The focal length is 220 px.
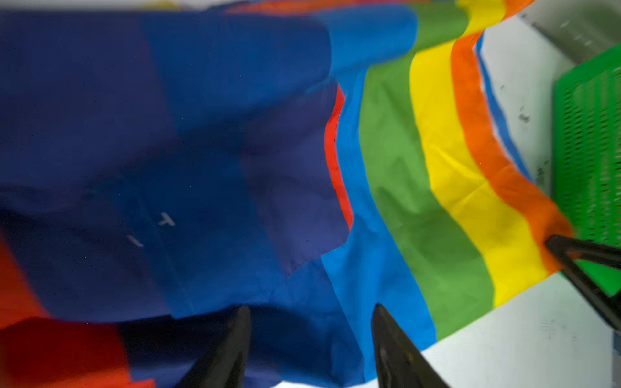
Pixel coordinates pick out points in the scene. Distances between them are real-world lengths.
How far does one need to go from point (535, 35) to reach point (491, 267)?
14.98 inches

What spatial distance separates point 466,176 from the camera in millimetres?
224

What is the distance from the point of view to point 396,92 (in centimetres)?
19.7

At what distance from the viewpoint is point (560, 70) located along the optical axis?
368mm

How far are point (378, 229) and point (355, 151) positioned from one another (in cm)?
6.5

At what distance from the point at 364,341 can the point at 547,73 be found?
1.579 feet

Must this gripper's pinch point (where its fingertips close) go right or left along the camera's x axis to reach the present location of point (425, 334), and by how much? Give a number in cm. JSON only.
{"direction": "right", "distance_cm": 9.9}

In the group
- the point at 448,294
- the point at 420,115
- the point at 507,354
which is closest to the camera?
the point at 448,294

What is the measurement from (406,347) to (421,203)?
16.2cm

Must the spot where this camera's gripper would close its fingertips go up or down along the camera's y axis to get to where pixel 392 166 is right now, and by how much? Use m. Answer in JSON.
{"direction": "up", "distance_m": 0.070}

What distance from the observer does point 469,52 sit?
0.793ft

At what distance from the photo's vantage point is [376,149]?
0.624 feet

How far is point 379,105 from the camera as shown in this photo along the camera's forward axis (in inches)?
7.41

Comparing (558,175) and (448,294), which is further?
(558,175)

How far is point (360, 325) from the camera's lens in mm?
171

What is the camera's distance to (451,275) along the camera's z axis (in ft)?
0.618

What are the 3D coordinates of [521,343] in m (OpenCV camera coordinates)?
(0.292, 0.198, 0.300)

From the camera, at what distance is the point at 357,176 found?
0.607ft

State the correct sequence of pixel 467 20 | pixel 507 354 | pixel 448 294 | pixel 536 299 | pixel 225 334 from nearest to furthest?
pixel 225 334
pixel 467 20
pixel 448 294
pixel 507 354
pixel 536 299

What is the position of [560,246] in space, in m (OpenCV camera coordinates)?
(0.233, 0.050, 0.202)

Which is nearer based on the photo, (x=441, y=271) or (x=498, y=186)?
(x=441, y=271)

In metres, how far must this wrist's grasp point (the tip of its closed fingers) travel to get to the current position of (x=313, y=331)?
0.084

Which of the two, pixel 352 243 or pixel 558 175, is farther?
pixel 558 175

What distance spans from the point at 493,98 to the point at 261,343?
0.348 metres

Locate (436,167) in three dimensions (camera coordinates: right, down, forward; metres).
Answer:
(0.126, -0.020, 0.217)

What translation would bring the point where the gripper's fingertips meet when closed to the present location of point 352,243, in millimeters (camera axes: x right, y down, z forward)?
(36, -9, 86)

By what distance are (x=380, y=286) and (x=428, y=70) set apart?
0.194m
